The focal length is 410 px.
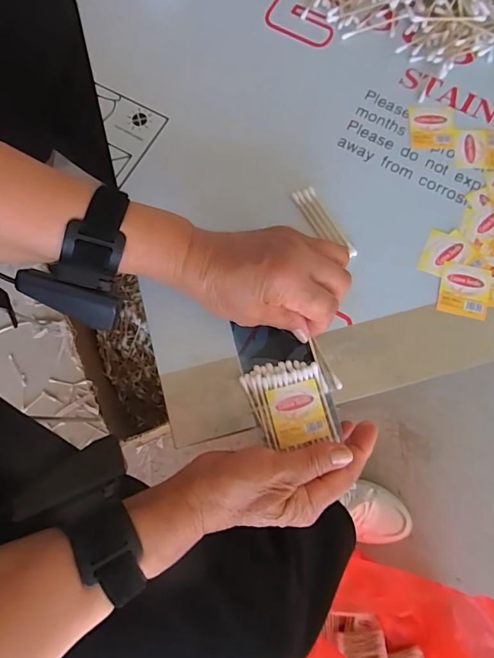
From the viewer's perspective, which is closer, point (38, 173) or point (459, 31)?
point (38, 173)

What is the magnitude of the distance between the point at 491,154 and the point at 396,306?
168 mm

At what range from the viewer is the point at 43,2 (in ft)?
1.256

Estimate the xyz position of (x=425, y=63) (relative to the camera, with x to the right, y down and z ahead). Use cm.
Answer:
(16.5, -24.6, 37.8)

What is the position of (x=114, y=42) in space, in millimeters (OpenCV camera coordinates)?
(-144, -311, 440)

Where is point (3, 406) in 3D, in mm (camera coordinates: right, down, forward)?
(-190, 60, 323)

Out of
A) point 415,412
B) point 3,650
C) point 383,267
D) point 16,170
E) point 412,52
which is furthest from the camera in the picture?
point 415,412

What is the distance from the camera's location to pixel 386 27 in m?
0.393

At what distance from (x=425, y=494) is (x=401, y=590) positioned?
18.0cm

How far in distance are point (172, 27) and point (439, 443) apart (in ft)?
2.485

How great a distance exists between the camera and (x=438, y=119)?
1.218 feet

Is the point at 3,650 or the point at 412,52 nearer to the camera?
the point at 3,650

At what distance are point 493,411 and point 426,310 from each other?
559 millimetres

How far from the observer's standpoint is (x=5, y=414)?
32.2 cm

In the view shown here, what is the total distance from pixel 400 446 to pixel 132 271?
0.649m

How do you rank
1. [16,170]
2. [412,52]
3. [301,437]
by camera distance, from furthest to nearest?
[412,52] > [301,437] > [16,170]

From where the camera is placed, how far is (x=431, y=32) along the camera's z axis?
380 mm

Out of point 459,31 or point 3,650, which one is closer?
point 3,650

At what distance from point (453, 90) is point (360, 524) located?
1.983 feet

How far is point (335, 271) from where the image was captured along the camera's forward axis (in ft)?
0.951

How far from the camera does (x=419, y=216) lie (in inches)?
13.96

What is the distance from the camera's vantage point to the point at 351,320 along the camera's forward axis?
1.110ft

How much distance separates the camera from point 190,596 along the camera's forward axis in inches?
10.85
